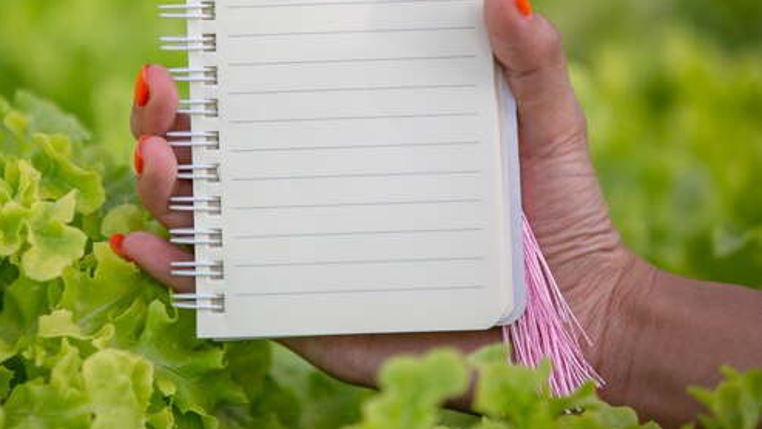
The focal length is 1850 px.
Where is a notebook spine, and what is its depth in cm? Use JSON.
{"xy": [199, 121], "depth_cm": 60.4}
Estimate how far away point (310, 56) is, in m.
0.603
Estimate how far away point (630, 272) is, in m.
0.650
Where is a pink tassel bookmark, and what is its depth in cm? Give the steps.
Location: (548, 326)
Endpoints: (522, 215), (568, 394)
Apparent size = sqrt((568 - 522)^2 + (394 - 215)^2) = 185 px
Actual size: about 6.1 cm
Distance = focal length * actual size / apparent size = 1850 * 6.1 / 185 = 61.0 cm
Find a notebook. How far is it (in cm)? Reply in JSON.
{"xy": [344, 116], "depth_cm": 60.3}
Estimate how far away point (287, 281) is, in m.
0.598
